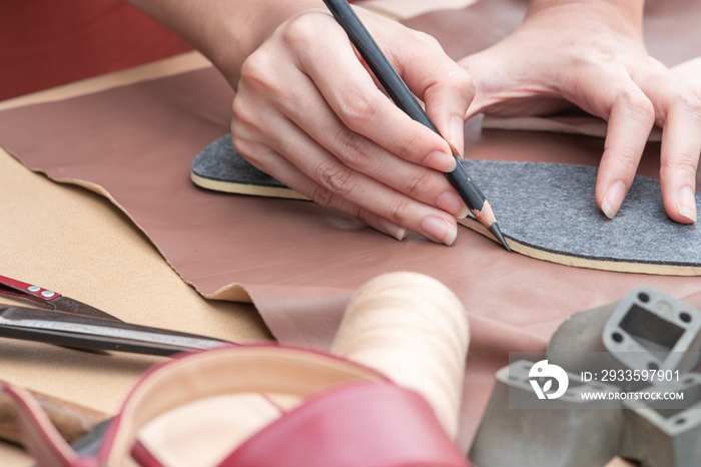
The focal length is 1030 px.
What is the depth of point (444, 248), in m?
0.51
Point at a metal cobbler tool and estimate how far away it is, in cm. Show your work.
Pixel: (547, 422)
Endpoints: (483, 422), (621, 424)
Span in the image = sqrt((621 - 483)^2 + (424 - 422)^2) = 138 px
Actual span: about 5.0 cm
Depth = focal length * actual span / span in the image = 1030 * 5.0 / 138 = 37.3 cm
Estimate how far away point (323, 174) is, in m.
0.54
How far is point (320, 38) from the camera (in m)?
0.50
